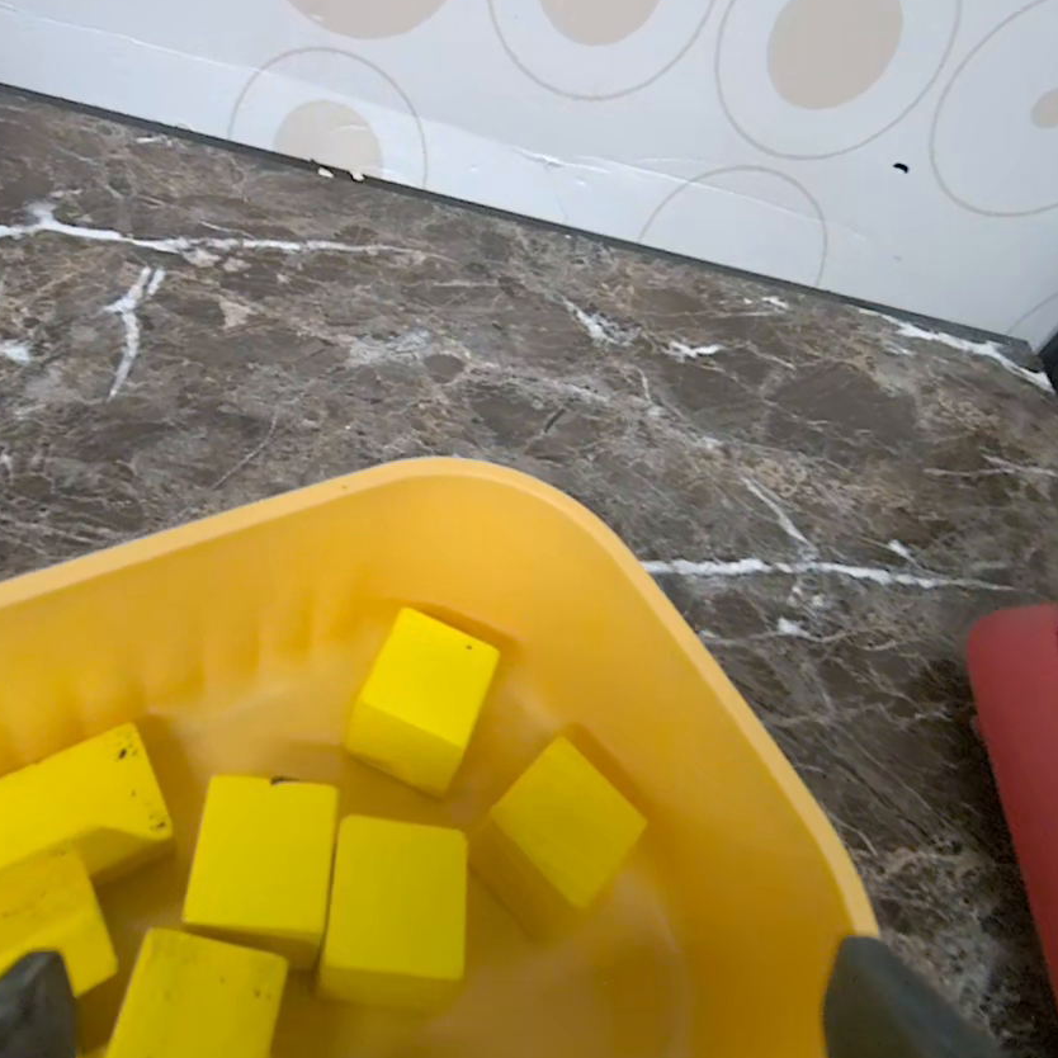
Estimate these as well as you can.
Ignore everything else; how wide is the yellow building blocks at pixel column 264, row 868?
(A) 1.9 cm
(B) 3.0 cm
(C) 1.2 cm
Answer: B
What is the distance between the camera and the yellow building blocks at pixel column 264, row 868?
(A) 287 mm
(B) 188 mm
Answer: B
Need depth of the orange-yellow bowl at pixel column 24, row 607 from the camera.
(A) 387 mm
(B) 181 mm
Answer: B
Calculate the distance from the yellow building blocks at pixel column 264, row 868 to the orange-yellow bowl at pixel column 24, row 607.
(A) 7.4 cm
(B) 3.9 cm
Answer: A
